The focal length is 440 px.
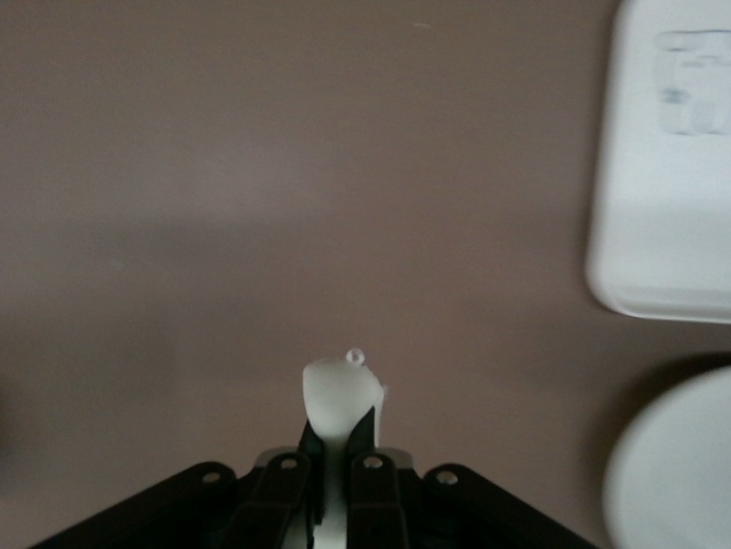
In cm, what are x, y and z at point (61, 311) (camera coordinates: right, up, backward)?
(-27.3, -2.9, -38.9)

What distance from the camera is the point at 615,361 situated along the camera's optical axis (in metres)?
0.322

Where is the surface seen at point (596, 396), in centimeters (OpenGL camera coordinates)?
(17.0, -8.7, -32.8)

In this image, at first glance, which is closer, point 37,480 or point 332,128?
point 332,128

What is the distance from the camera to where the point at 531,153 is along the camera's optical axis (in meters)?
0.308

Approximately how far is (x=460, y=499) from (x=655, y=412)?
11.49 inches

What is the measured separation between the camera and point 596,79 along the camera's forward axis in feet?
0.962

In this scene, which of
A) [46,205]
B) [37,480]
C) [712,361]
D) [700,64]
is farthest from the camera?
[37,480]

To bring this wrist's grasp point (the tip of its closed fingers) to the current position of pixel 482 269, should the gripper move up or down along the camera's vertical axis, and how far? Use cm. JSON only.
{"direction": "up", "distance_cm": 7.0}

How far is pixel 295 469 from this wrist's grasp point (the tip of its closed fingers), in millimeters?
50

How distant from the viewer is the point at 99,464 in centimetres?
41.0

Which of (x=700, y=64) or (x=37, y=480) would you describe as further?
(x=37, y=480)

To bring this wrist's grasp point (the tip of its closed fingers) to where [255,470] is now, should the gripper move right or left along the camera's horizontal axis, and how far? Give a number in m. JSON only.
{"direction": "left", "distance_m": 0.021}

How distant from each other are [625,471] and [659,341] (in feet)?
0.336

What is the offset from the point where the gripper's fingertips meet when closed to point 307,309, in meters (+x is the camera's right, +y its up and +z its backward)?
(-0.038, 0.038, -0.188)

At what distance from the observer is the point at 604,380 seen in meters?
0.325

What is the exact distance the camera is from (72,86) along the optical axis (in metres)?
0.352

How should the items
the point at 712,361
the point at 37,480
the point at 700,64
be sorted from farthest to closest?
the point at 37,480 > the point at 712,361 > the point at 700,64

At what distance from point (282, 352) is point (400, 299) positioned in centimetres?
10.7

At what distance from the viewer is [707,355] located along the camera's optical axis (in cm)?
31.1

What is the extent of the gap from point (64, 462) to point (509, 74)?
51.0 cm

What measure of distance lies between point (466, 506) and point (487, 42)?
0.298 metres

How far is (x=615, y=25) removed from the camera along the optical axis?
28.6 cm

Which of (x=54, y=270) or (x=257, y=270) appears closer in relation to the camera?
(x=257, y=270)

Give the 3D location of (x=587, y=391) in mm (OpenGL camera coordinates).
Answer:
(163, -84, -329)

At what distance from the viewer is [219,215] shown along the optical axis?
35.1 cm

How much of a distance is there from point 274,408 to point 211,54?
0.931 feet
